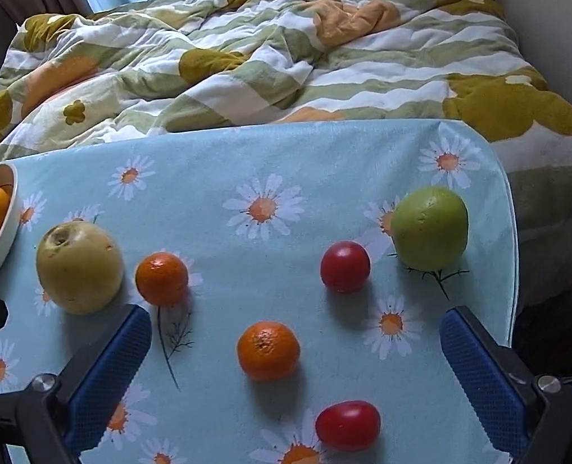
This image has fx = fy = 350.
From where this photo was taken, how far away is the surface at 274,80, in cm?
About 56.9cm
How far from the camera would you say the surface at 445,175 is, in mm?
About 249mm
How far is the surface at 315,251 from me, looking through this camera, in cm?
About 23.8cm
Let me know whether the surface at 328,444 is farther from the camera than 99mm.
Yes
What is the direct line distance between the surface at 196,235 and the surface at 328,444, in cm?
About 17.8cm
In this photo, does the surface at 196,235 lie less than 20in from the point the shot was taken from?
Yes
